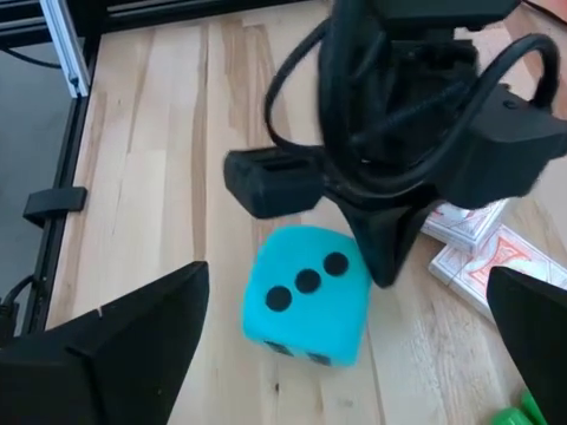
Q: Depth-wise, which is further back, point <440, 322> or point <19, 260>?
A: point <19, 260>
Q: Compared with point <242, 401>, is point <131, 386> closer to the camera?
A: Yes.
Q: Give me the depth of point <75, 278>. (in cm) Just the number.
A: 36.4
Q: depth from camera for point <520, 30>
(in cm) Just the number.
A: 42.0
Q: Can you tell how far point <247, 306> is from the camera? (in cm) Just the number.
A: 24.4
